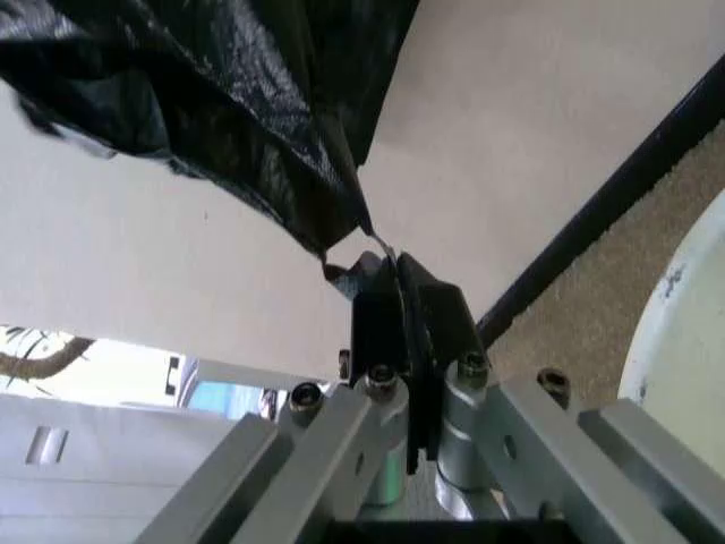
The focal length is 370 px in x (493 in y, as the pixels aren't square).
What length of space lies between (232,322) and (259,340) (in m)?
0.055

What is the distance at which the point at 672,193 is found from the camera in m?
0.421

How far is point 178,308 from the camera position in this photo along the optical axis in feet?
1.793

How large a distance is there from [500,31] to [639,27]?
0.403ft

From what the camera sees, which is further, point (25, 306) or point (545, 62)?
point (25, 306)

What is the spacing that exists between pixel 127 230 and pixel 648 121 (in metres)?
0.588

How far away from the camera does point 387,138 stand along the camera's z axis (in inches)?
14.97

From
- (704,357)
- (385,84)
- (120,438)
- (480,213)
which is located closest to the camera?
(704,357)

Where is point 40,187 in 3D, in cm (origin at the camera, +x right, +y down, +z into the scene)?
(-34.7, -7.0, 39.7)

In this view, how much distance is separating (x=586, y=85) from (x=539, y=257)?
200 mm

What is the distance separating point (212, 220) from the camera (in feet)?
1.442

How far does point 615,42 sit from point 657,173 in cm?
17.0

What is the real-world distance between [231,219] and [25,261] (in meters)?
0.277

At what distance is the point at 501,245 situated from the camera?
488 millimetres

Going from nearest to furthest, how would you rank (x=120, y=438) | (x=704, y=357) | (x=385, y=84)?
(x=704, y=357)
(x=385, y=84)
(x=120, y=438)

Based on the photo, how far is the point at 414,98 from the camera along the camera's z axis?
1.157 feet

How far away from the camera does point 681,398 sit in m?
0.177

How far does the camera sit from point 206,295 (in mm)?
528

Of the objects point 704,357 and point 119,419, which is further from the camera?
point 119,419

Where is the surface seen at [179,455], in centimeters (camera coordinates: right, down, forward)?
(-54.2, 40.8, 110.6)

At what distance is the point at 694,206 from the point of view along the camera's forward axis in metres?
0.399

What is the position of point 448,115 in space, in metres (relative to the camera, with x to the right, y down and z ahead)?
(0.087, -0.118, 0.366)

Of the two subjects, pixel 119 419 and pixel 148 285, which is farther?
pixel 119 419
